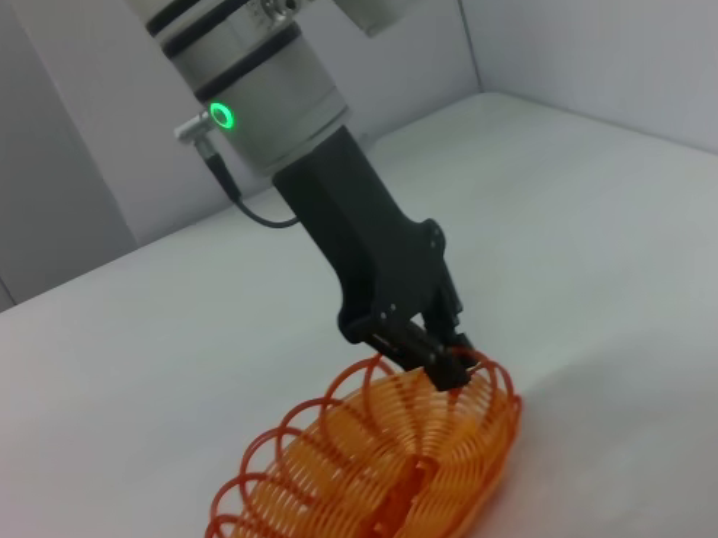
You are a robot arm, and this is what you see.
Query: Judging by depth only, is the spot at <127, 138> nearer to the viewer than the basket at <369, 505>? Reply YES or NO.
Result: NO
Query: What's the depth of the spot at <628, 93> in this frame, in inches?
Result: 29.7in
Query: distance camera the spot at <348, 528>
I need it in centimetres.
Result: 46.1cm
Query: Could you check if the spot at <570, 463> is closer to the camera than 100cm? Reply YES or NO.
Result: YES
